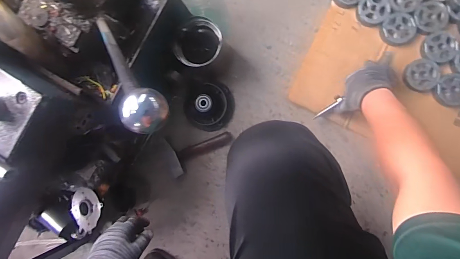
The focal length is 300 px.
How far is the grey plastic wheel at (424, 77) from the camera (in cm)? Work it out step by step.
Edges: (402, 75), (440, 75)
Physical size parallel to the image plane ≈ 9.6 cm
Size in pixels = 440 - 402 = 38 px
Depth = focal length × physical size / size in pixels = 300 × 9.6 / 38 = 75.8 cm
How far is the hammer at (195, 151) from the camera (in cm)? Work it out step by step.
Edges: (161, 146), (233, 139)
Physical size parallel to the image plane ≈ 21.1 cm
Size in pixels = √((233 - 161)² + (146 - 139)²) = 72 px
Depth = focal length × physical size / size in pixels = 300 × 21.1 / 72 = 87.9 cm
